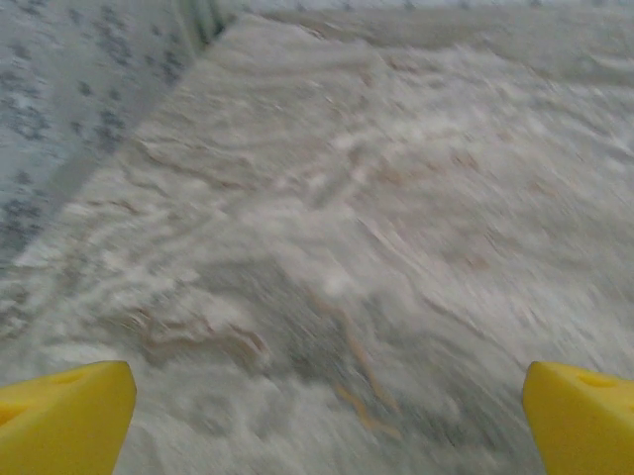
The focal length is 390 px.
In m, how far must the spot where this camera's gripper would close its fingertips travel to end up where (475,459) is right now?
0.07

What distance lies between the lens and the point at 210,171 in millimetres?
247

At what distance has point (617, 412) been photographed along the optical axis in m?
0.07

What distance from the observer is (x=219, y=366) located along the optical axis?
0.16 meters

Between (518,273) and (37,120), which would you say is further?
(37,120)

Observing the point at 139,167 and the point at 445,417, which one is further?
the point at 139,167

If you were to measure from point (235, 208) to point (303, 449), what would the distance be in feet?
0.43

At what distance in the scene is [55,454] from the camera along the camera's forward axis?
6.9 centimetres

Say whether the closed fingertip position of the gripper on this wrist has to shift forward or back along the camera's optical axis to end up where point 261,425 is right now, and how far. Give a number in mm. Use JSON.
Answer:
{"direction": "forward", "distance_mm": 52}

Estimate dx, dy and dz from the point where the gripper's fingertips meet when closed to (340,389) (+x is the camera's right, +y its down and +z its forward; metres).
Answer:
(0.006, 0.024, 0.057)

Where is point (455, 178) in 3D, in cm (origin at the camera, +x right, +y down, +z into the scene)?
(7.5, -3.3, 21.7)

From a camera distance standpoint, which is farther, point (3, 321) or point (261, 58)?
point (261, 58)

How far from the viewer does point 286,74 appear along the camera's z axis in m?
0.32

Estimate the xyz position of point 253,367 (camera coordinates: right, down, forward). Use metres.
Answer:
(-0.028, 0.053, 0.160)

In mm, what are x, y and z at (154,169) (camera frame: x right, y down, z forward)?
(-111, -45, 256)

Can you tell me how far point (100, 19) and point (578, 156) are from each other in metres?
0.38

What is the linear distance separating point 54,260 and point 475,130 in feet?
0.85

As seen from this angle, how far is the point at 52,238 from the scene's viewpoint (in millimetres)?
224

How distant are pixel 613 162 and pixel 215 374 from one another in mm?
231

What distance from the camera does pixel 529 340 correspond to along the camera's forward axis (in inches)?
6.03

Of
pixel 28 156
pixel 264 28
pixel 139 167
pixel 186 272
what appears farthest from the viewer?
pixel 264 28

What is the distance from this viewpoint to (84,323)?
0.18 meters

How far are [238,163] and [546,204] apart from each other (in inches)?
7.04

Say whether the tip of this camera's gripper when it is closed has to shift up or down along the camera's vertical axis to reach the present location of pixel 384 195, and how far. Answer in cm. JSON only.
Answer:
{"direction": "up", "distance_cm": 5.9}

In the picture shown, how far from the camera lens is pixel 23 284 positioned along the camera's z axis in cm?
20.4

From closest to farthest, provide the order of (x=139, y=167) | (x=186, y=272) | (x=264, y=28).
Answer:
1. (x=186, y=272)
2. (x=139, y=167)
3. (x=264, y=28)

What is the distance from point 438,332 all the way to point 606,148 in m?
0.16
